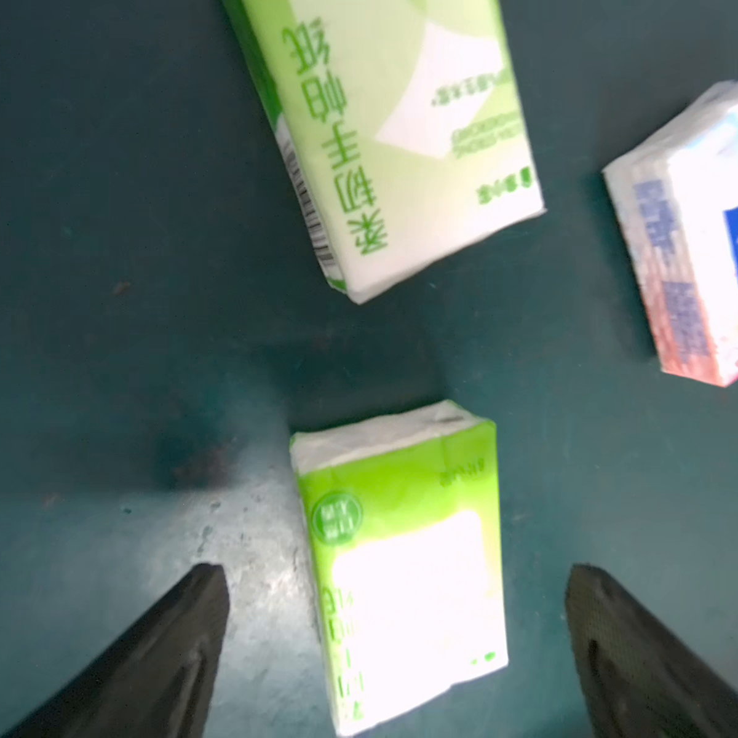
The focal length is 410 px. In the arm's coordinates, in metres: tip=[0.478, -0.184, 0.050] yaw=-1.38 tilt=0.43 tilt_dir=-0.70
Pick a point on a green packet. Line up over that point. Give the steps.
Green packet: at (398, 478)
Where the gripper would land: (390, 572)
Error right in the image ≈ 0.003 m
Error up in the image ≈ 0.023 m
Image right, in the arm's axes = (cos(yaw), sin(yaw)) = (cos(-1.38), sin(-1.38)) = (0.190, -0.982)
Image up, in the arm's axes = (-sin(yaw), cos(yaw)) = (0.982, 0.190)
Move = error right · image right + error up · image up = 0.003 · (0.190, -0.982) + 0.023 · (0.982, 0.190) = (0.023, 0.001) m
Target = tip + move = (0.478, -0.184) + (0.023, 0.001) = (0.501, -0.183) m
Length of the move = √(0.023² + 0.001²) = 0.023 m
Lined up before the move (within 0.02 m)? 0.023 ≥ 0.02, so no
